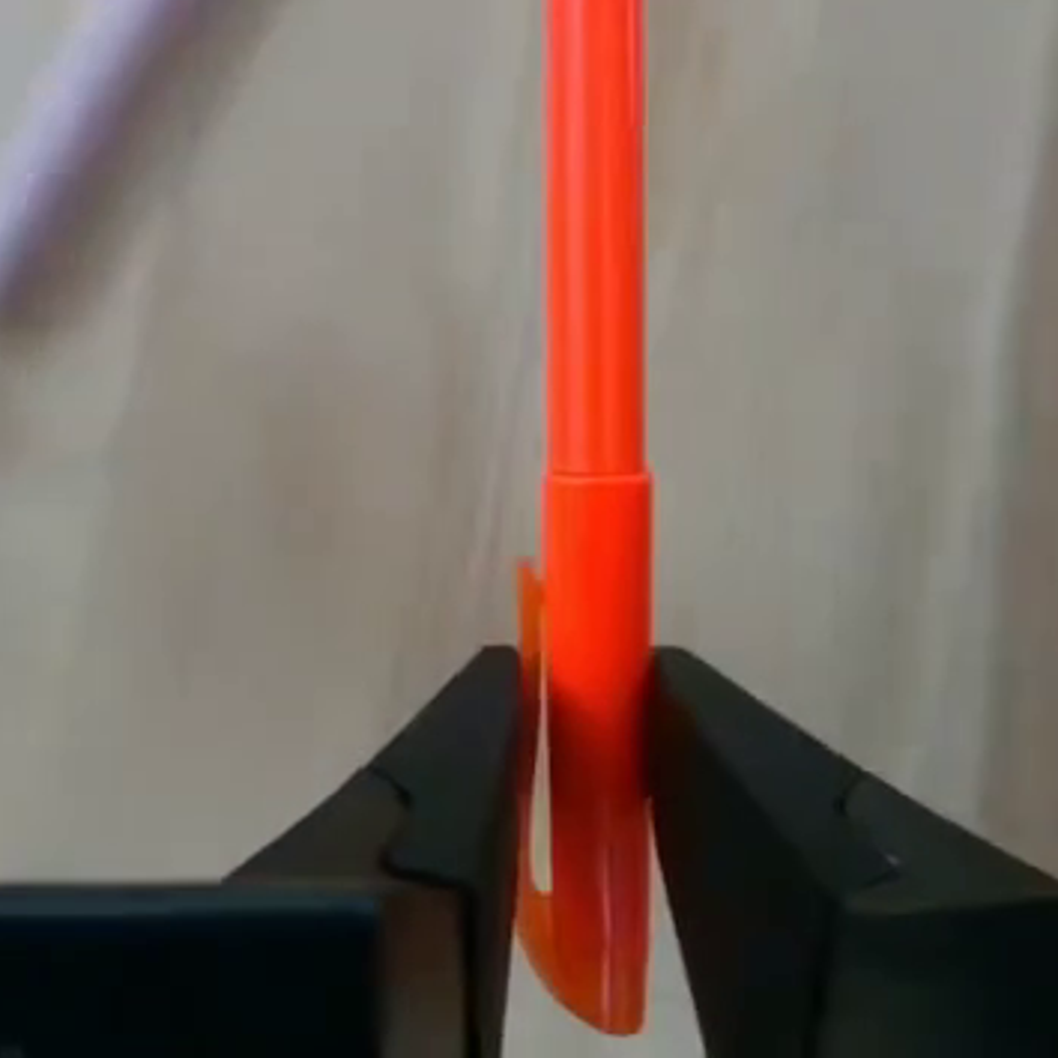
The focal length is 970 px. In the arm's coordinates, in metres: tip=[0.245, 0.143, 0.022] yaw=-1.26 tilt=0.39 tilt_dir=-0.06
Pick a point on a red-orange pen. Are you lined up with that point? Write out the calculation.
Red-orange pen: at (581, 922)
Where the gripper would land: (600, 697)
Error right in the picture ≈ -0.005 m
Error up in the picture ≈ -0.021 m
Picture right, in the arm's axes = (cos(yaw), sin(yaw)) = (cos(-1.26), sin(-1.26)) = (0.306, -0.952)
Picture up, in the arm's axes = (-sin(yaw), cos(yaw)) = (0.952, 0.306)
Move = error right * picture right + error up * picture up = -0.005 * (0.306, -0.952) + (-0.021) * (0.952, 0.306) = (-0.022, -0.002) m
Goal = tip + move = (0.245, 0.143) + (-0.022, -0.002) = (0.223, 0.141) m
Length of the move = sqrt((-0.022)^2 + (-0.002)^2) = 0.022 m
Lined up (within 0.02 m)? 0.022 >= 0.02, so no
